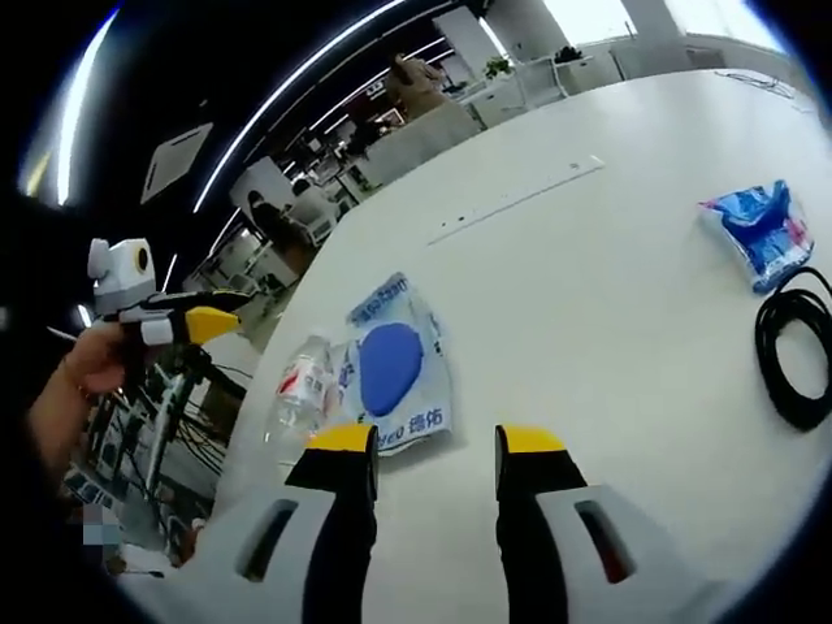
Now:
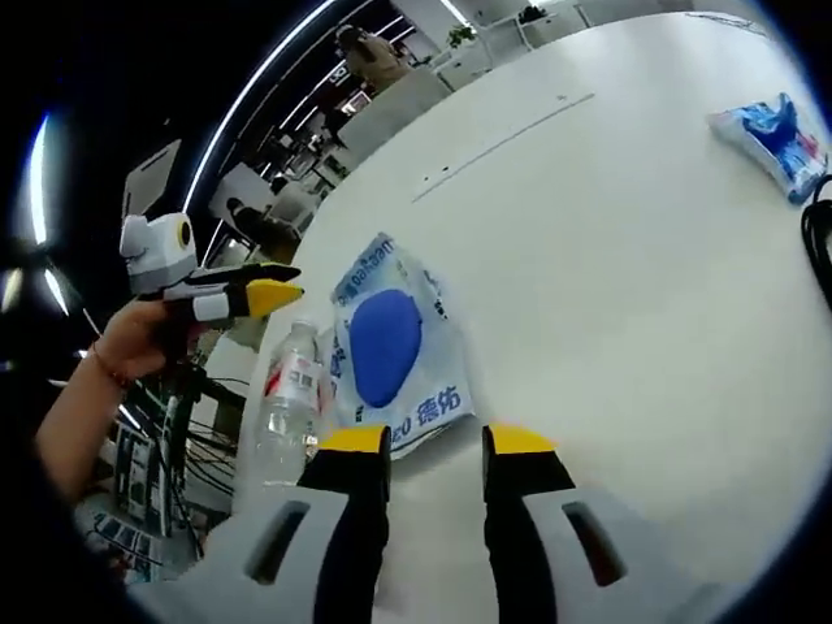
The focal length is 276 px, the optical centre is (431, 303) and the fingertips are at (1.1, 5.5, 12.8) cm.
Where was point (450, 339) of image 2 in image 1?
[442, 373]
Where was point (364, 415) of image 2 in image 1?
[365, 421]
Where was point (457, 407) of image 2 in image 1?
[439, 424]
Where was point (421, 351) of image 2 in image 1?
[419, 378]
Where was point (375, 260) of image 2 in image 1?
[389, 294]
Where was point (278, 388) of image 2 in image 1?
[293, 388]
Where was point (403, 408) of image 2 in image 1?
[399, 419]
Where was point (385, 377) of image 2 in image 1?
[387, 393]
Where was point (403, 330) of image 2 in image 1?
[406, 359]
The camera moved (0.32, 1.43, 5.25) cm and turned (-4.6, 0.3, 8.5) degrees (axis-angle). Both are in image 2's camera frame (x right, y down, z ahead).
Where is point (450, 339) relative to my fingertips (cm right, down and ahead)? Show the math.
In image 1: (442, 373)
Lens distortion: small
With the camera's turn undone = (442, 373) rotated by (4.6, -0.3, -8.5) degrees = (449, 348)
Parallax in y = 348 − 339 = 9 px, too small to triangulate
Depth by eye ≈ 16.9 cm
Right of the camera = (x − centre x) × depth ÷ focal length = (450 − 431) × 16.9 ÷ 276 = 1.2 cm
Down from the camera = (y − centre y) × depth ÷ focal length = (339 − 303) × 16.9 ÷ 276 = 2.2 cm
From the fingertips = (right, down, depth) − fingertips = (1.2, 2.2, 16.9) − (1.1, 5.5, 12.8) = (0.1, -3.3, 4.1) cm
Between the fingers? no
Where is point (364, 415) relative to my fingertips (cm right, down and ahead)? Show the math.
In image 1: (365, 421)
Lens distortion: too large to triangulate
Depth by eye ≈ 18.6 cm
Right of the camera ≈ -4.9 cm
Down from the camera ≈ 8.3 cm
From the fingertips = (right, down, depth) − fingertips = (-4.9, 8.3, 18.6) − (1.1, 5.5, 12.8) = (-6.0, 2.8, 5.8) cm
Between the fingers? no
